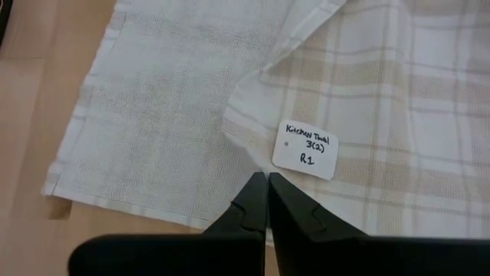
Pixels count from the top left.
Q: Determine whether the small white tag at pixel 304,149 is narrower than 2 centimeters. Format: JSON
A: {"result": false}
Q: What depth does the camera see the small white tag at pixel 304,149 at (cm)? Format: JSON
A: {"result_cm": 18.4}
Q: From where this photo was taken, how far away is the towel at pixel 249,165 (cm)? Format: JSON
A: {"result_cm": 18.8}
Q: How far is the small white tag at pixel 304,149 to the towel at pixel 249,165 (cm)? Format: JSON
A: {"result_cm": 4.3}
